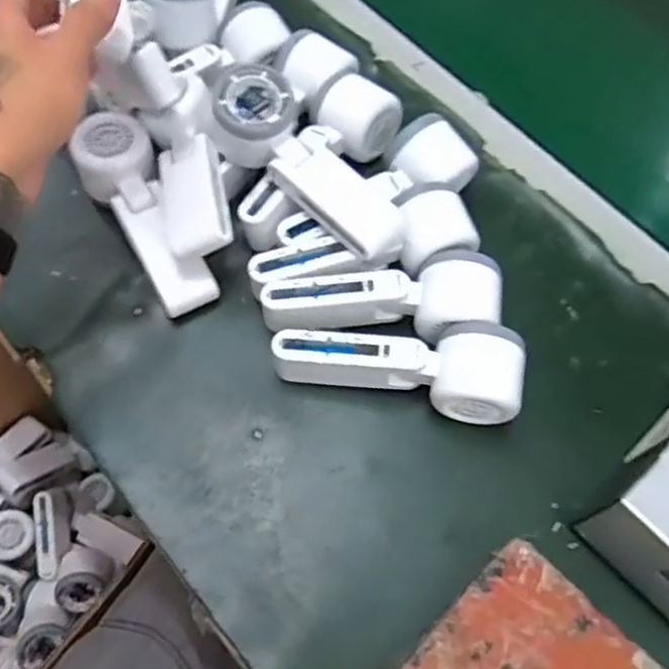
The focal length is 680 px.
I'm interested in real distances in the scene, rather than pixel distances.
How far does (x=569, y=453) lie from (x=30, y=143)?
388 mm

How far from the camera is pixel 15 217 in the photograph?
1.258ft

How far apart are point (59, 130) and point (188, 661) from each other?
0.390 metres

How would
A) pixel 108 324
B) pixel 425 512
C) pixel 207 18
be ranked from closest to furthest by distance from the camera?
pixel 425 512 → pixel 108 324 → pixel 207 18

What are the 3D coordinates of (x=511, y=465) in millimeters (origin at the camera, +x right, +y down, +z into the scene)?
(121, 90, 467)

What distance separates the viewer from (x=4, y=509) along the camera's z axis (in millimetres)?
870

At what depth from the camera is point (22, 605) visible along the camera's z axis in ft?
2.659

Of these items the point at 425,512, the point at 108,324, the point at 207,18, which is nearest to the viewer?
the point at 425,512

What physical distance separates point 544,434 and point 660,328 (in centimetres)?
12.5

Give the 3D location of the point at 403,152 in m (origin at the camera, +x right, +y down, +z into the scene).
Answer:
(0.053, -0.140, 0.525)

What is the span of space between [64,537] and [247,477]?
0.489 metres

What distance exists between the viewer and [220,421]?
1.575ft

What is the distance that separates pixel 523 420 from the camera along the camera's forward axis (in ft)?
1.566

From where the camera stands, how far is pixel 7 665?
761mm

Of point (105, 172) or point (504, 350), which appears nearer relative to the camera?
point (504, 350)

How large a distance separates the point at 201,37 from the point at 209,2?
30 mm

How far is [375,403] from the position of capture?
480mm

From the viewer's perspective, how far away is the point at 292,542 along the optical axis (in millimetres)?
440

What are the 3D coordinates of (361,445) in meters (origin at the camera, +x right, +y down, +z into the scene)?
(0.018, 0.076, 0.466)

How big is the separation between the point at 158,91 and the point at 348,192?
5.79 inches

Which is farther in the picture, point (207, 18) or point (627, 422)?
point (207, 18)

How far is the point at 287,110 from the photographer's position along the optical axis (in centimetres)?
48.6

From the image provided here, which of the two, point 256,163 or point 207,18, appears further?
point 207,18
